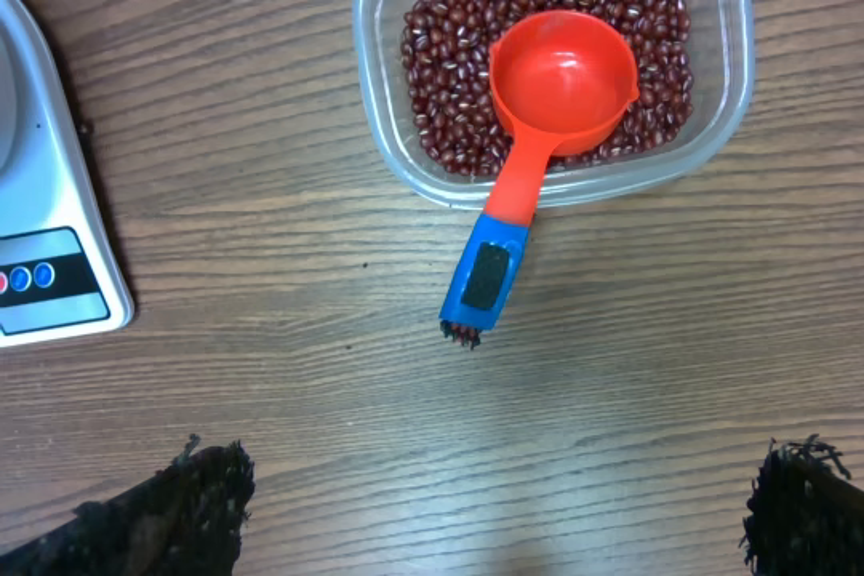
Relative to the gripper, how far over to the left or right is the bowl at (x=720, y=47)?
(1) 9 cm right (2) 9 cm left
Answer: (1)
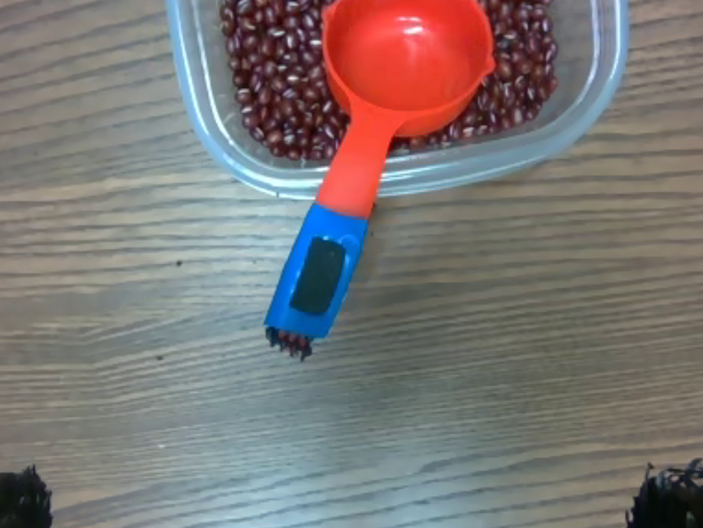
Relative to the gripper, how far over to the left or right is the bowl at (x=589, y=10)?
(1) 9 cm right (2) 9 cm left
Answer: (1)
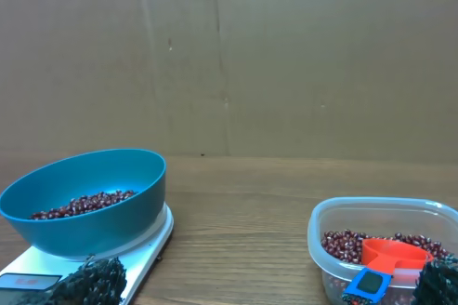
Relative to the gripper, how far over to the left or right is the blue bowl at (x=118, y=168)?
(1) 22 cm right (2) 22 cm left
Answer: (2)
